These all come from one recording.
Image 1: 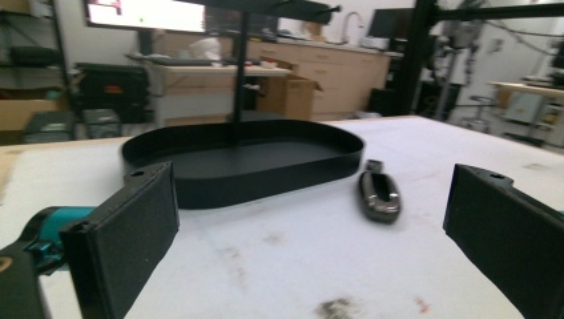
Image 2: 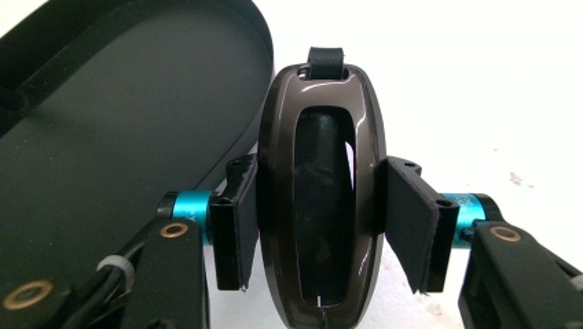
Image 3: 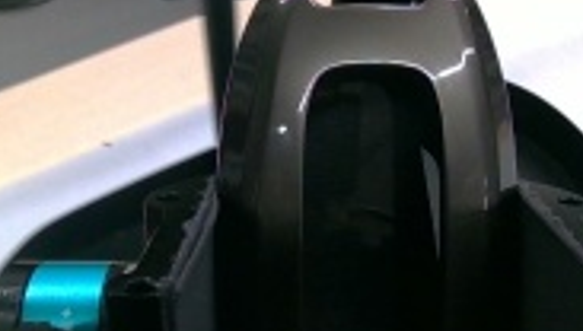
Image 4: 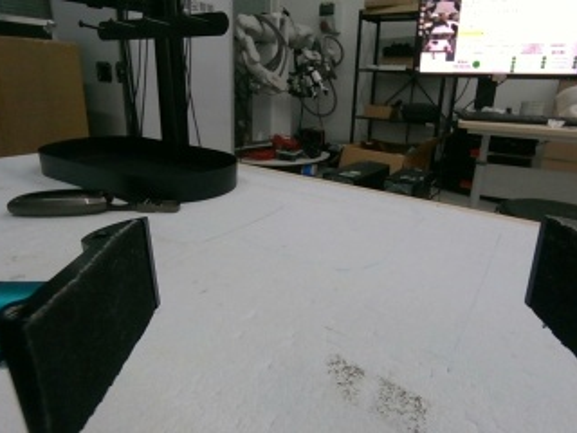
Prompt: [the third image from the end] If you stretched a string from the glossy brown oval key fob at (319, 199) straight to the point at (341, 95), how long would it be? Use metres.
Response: approx 0.03 m

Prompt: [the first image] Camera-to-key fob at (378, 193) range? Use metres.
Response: The depth is 0.28 m.

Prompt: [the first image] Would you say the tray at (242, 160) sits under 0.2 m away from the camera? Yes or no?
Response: no

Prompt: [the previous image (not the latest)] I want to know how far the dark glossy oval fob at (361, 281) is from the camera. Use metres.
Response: It's roughly 0.08 m from the lens.

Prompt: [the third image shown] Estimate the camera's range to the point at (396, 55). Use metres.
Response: Its depth is about 0.08 m.

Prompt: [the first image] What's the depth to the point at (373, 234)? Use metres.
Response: Roughly 0.24 m.

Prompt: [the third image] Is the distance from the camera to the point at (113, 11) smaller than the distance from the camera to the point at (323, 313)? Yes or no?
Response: no

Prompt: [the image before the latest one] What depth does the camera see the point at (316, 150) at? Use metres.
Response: It's 0.08 m away.

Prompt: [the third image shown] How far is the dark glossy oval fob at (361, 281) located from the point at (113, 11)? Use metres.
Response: Around 1.43 m.

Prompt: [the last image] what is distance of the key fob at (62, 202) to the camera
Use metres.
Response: About 0.37 m.

